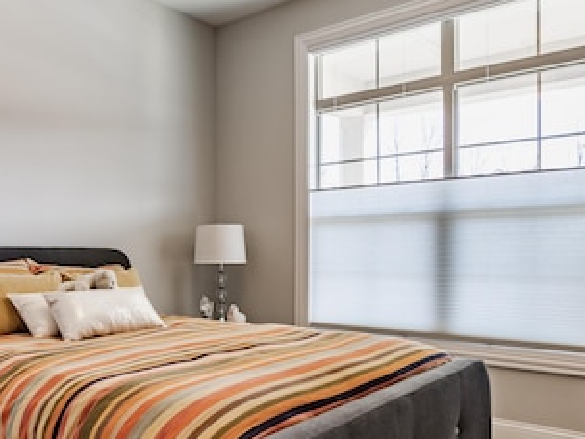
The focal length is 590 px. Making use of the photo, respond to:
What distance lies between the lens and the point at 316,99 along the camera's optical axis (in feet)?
13.7

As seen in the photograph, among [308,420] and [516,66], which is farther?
[516,66]

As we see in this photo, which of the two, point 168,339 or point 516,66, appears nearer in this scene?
point 168,339

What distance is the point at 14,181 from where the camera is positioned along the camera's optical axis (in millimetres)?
3150

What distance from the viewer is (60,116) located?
3.42 metres

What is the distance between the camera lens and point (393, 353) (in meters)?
2.19

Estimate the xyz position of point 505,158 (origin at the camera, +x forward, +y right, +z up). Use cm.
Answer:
(347, 115, 32)

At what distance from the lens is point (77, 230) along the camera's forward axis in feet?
11.4

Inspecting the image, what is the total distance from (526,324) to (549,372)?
0.88 ft

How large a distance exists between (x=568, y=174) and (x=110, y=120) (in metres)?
2.64

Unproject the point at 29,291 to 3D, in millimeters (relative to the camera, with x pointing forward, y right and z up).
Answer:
(2513, -1185, -325)

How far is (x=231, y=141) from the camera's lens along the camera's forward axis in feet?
14.6

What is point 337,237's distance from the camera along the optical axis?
4.01 meters

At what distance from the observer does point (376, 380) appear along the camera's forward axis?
1894 millimetres

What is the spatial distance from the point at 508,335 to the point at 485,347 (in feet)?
0.44

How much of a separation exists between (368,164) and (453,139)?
0.57 meters

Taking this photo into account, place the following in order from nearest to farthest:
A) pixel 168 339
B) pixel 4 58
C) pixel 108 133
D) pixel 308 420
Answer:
1. pixel 308 420
2. pixel 168 339
3. pixel 4 58
4. pixel 108 133

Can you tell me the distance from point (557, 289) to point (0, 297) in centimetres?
273

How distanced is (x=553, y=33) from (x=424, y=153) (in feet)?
2.90

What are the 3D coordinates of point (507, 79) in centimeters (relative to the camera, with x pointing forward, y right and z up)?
(349, 115, 76)

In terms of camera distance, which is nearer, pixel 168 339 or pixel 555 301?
pixel 168 339

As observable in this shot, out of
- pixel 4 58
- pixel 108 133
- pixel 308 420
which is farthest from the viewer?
pixel 108 133

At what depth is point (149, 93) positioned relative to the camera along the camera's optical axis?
401 cm
